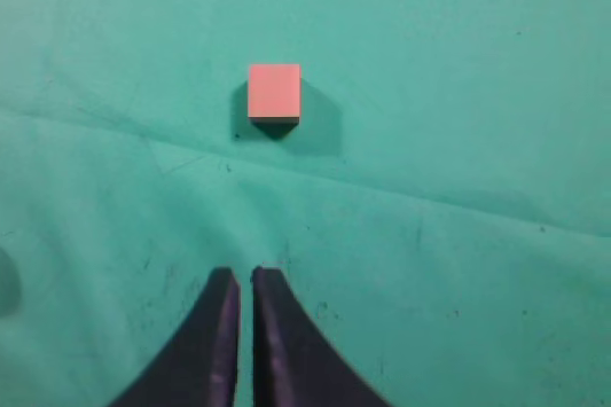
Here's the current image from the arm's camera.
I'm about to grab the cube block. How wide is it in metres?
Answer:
0.032 metres
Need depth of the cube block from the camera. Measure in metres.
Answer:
0.340 metres
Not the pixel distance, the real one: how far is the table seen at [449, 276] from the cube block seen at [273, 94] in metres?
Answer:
0.157 metres
